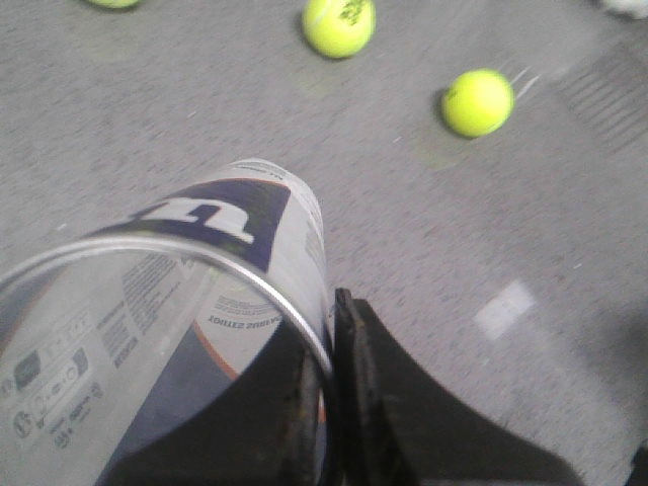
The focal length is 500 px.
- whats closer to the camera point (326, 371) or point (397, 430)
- That's point (397, 430).
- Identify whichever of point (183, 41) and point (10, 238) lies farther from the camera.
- Point (183, 41) is the farther one.
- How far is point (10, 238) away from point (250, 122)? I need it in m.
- They're about 0.189 m apart.
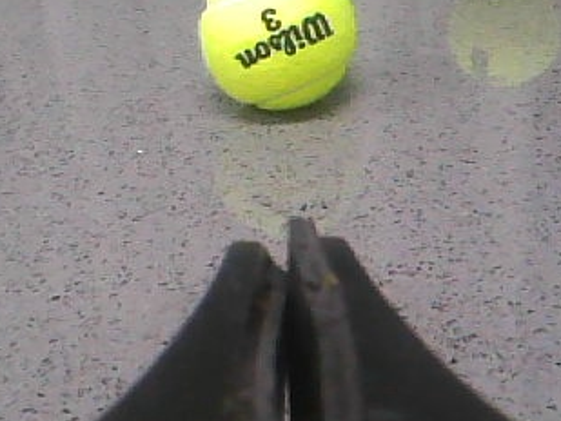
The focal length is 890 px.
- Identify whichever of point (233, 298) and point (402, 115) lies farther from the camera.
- Point (402, 115) is the farther one.
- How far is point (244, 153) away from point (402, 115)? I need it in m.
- They're about 0.071 m apart.
